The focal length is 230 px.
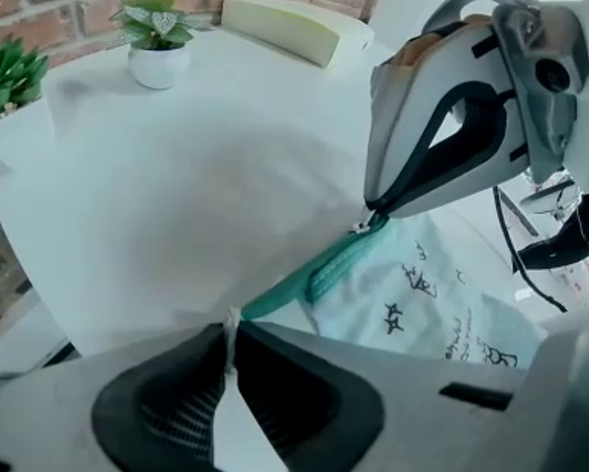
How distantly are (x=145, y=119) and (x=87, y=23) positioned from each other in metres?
0.207

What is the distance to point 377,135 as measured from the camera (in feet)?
0.391

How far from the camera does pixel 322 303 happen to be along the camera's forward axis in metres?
0.131

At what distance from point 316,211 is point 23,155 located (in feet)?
0.717

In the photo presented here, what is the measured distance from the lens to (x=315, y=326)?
12.5 centimetres

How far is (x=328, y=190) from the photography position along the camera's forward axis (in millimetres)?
185

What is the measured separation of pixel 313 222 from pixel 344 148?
0.104m

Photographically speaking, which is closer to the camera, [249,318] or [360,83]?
[249,318]

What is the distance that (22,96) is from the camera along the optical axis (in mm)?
59

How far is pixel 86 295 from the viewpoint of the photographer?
0.276 feet

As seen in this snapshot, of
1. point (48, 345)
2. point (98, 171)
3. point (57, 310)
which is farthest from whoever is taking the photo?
point (48, 345)

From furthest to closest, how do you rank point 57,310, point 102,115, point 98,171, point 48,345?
point 48,345
point 102,115
point 98,171
point 57,310

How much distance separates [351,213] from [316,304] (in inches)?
3.24

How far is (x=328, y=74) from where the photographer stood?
33.2 cm

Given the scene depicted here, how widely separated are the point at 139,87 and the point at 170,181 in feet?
0.447

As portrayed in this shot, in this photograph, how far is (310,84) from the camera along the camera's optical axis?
0.284 m

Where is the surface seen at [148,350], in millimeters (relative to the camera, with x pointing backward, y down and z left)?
(-100, 64, 73)

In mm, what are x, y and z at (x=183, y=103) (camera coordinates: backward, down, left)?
(-176, -126, 98)

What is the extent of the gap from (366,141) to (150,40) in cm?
24.1

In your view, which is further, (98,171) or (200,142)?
(200,142)

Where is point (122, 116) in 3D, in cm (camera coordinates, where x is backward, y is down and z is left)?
(-14.2, -10.2, 14.0)

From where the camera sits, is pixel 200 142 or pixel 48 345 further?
pixel 48 345

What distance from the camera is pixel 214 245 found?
127 millimetres
